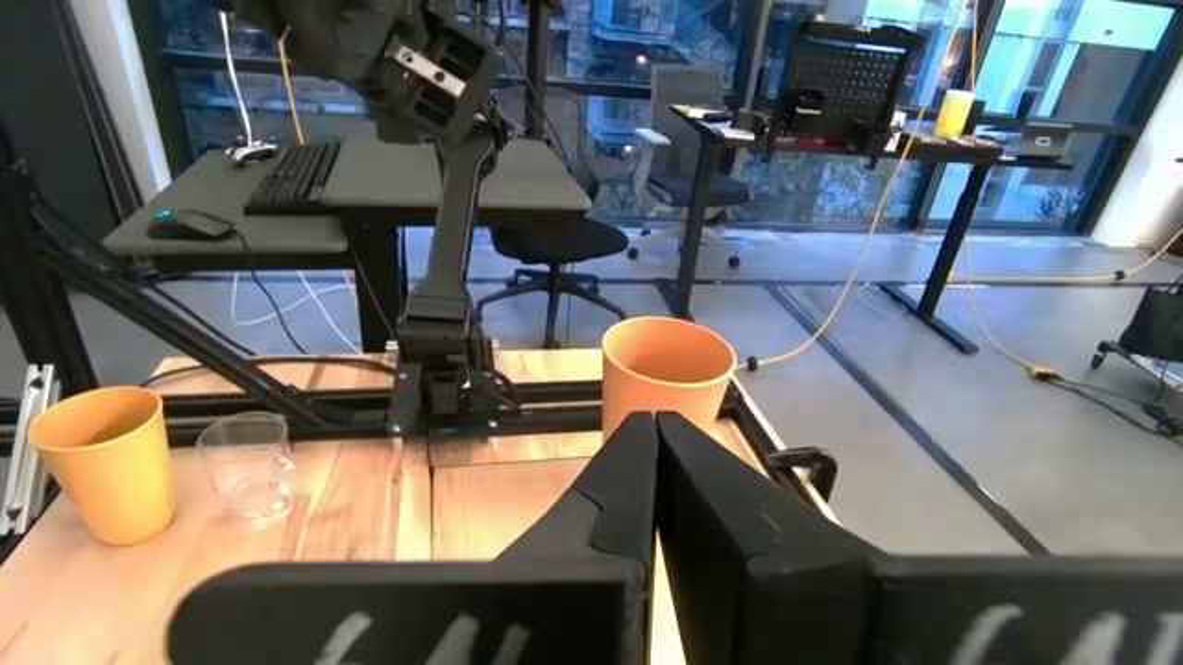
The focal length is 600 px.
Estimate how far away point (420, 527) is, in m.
0.581
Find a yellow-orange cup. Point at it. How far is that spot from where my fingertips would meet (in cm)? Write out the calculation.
Where the fingertips would meet: pixel (663, 435), depth ≈ 10.9 cm
Yellow-orange cup: pixel (100, 436), depth ≈ 51.1 cm
Forward = object depth - fingertip depth = 51.1 - 10.9 = 40.2 cm
Right of the fingertips ≈ -44.7 cm
Down from the fingertips ≈ 7.1 cm
Straight-line distance = √(forward² + right² + down²) = √(40.2² + (-44.7)² + 7.1²) = 60.5 cm
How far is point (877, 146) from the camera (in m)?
2.310
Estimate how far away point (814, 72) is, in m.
2.143
